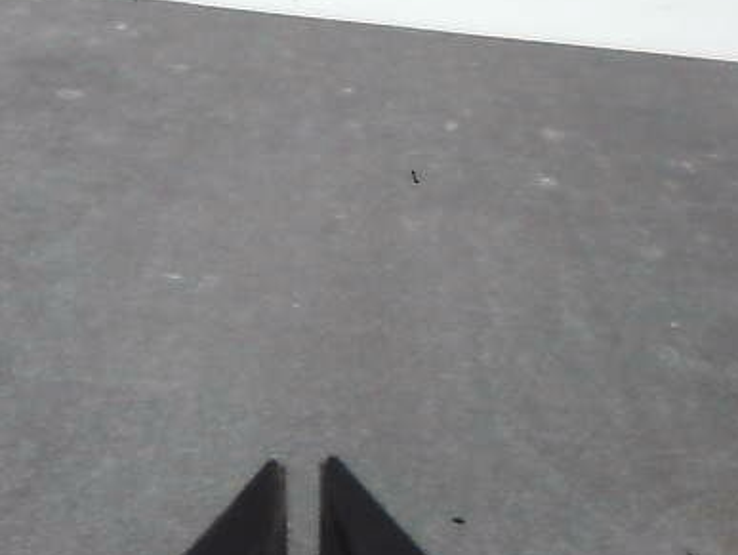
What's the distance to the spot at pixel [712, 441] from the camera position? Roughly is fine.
0.33 metres
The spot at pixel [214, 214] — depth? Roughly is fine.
0.42 metres
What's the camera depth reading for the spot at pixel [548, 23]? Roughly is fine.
0.72 metres
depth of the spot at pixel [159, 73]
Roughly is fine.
0.57 metres
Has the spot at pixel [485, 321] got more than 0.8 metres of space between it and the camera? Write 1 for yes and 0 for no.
0
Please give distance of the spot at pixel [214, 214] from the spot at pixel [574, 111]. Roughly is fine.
0.29 metres
